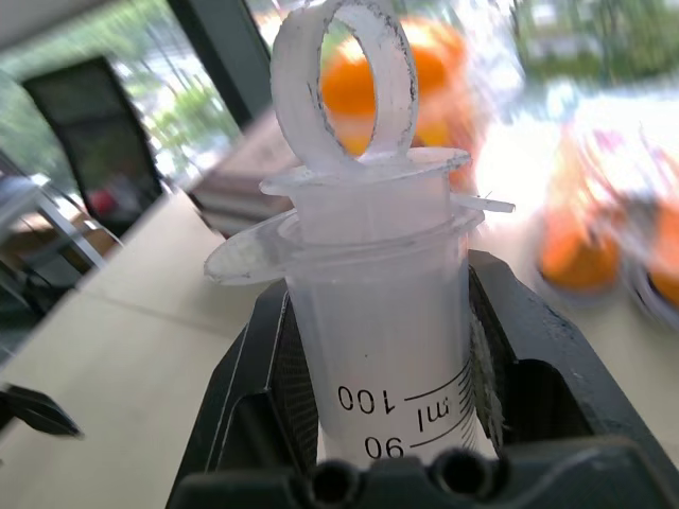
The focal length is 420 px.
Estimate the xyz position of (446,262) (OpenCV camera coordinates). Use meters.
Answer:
(0.018, 0.001, 0.068)

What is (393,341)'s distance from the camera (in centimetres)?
6.9

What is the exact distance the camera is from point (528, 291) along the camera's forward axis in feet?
0.232

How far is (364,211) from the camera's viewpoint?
6.5 cm

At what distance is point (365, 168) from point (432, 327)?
0.029 metres

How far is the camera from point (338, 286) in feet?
0.219

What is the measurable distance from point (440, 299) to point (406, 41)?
0.042 metres

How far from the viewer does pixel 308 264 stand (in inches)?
2.68

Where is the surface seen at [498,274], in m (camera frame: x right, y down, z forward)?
(0.030, 0.004, 0.075)

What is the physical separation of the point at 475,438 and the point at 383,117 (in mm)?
66

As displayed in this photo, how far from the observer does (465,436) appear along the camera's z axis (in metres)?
0.080

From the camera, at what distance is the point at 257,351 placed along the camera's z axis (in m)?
0.069

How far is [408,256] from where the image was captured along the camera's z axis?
65mm

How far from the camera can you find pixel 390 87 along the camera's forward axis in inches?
2.63

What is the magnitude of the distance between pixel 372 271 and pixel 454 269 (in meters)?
0.015

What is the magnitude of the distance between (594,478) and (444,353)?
3.1 cm

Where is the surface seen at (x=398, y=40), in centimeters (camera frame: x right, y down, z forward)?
(1.0, -3.3, 6.5)
